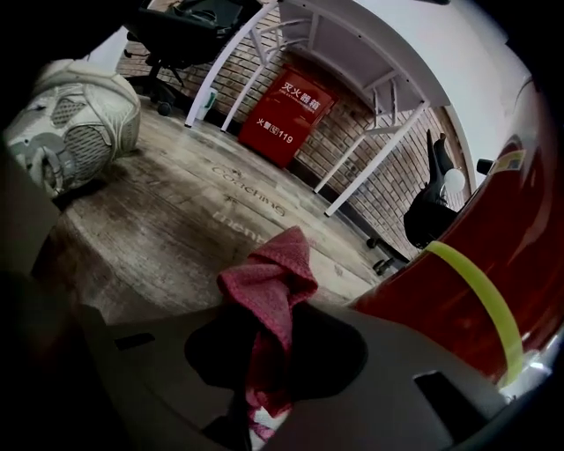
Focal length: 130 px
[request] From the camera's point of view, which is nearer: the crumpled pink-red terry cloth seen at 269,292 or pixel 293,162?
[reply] The crumpled pink-red terry cloth seen at 269,292
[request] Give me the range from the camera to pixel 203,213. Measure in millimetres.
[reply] About 165 mm
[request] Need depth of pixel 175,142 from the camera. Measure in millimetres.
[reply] About 260 mm
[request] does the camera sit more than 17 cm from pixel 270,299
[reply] No
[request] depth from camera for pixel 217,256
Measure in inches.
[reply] About 5.3 in
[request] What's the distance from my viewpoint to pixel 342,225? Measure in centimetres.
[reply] About 67.6 cm
